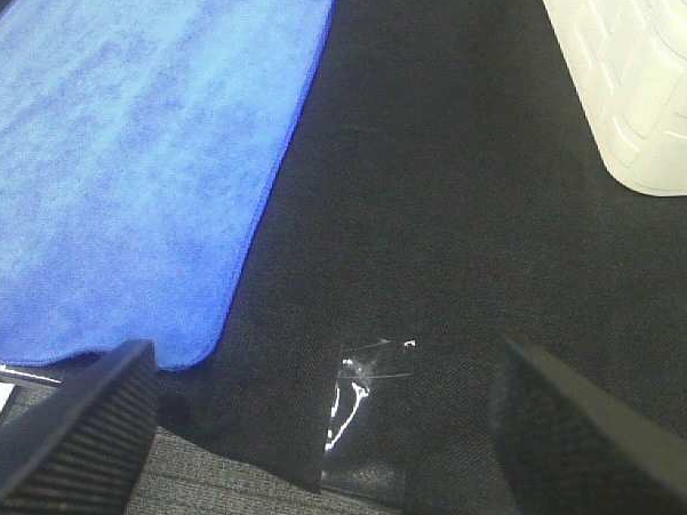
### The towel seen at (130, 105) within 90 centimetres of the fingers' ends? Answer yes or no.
Yes

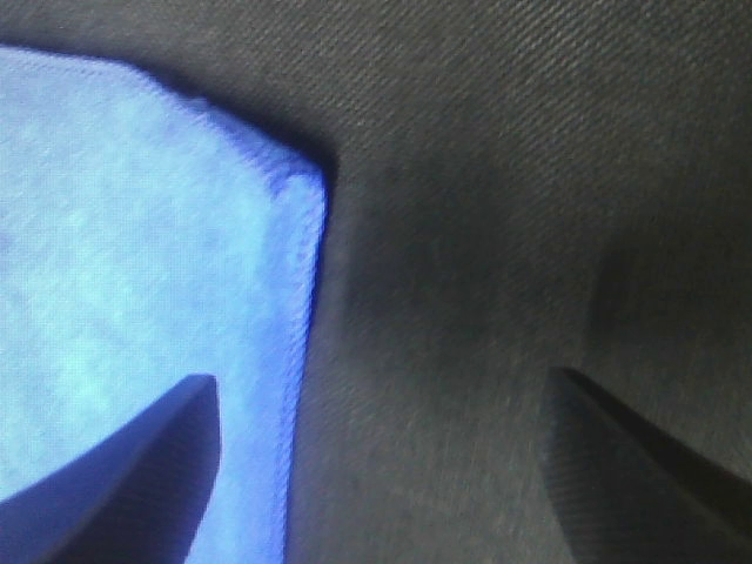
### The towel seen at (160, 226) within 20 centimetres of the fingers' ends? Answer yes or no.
Yes

